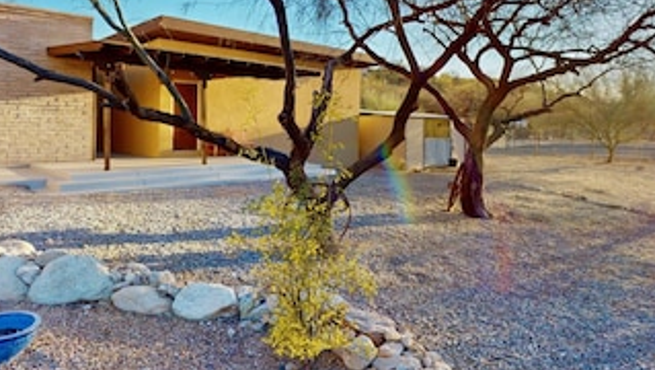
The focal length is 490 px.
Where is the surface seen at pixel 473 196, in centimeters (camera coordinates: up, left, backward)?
(-13, -231, -808)

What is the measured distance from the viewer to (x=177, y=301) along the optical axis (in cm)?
365

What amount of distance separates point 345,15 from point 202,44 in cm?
528

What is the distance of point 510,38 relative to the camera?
7.76 m

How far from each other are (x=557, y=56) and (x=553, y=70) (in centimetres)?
38

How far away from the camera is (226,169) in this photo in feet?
34.6

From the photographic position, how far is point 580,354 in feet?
11.6

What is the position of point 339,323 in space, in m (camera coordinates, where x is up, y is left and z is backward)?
(-0.83, -0.06, -3.14)

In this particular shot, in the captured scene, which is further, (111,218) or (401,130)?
(111,218)

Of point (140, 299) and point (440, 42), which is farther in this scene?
point (440, 42)

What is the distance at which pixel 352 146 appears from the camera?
14631mm

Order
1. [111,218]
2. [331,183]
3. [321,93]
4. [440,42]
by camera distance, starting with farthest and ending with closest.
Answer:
[440,42], [111,218], [331,183], [321,93]

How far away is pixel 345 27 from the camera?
6218 millimetres

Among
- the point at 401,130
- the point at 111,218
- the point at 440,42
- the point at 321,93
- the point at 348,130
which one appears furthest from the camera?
the point at 348,130

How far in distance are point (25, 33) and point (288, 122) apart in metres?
8.50

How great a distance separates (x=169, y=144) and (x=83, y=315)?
931 centimetres

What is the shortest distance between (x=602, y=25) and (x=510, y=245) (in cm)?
378

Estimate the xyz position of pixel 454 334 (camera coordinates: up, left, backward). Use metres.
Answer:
(-1.04, -0.90, -3.73)

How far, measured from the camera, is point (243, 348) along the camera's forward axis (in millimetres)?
3190

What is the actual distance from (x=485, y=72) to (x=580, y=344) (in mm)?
5972

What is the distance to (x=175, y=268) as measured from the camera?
15.5 ft

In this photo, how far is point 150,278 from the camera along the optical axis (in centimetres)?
391

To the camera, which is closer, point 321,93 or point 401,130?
point 321,93
